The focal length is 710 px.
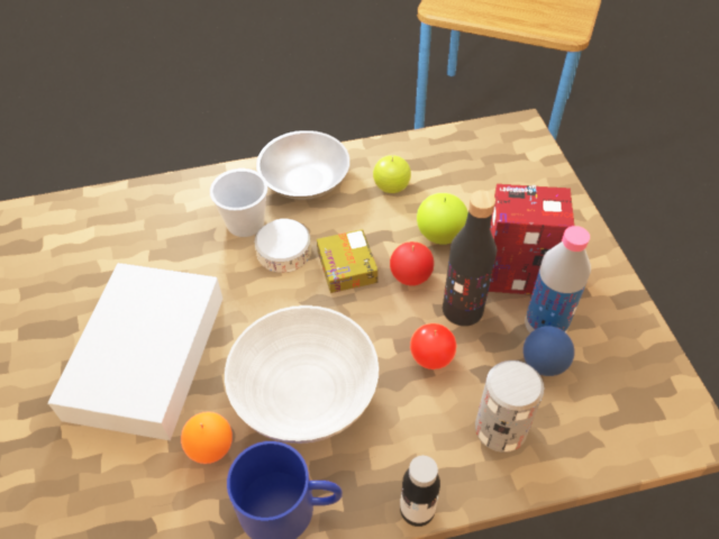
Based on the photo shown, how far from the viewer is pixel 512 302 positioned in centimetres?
105.1

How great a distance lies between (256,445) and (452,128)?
28.02 inches

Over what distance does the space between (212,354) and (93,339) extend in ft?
0.526

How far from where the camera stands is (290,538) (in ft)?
2.733

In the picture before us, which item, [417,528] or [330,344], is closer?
[417,528]

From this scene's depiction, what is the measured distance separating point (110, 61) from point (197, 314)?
1.829 metres

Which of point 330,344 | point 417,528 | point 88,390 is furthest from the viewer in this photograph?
point 330,344

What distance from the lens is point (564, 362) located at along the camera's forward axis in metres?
0.932

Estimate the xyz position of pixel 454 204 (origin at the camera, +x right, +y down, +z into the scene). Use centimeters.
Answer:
(14.2, -9.7, 107.5)

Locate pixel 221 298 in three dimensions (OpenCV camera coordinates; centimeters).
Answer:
(-20.4, 4.2, 105.5)

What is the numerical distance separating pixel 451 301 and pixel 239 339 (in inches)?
11.60

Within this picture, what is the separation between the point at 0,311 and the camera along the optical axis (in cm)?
105.1

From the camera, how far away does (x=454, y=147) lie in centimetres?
125.7

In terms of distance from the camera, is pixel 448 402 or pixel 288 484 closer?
pixel 288 484

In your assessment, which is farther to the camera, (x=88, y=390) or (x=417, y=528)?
(x=88, y=390)

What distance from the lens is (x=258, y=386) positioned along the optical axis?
0.957 metres

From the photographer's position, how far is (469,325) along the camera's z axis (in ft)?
3.364

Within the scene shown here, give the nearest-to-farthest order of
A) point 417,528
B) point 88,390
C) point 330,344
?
point 417,528 → point 88,390 → point 330,344

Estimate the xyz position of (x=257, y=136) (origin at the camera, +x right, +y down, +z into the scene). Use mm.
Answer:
(-319, -418, 2241)

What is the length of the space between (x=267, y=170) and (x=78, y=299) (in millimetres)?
366

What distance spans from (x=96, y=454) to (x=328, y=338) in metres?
0.336

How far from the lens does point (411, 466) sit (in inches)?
30.30

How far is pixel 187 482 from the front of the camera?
2.913ft
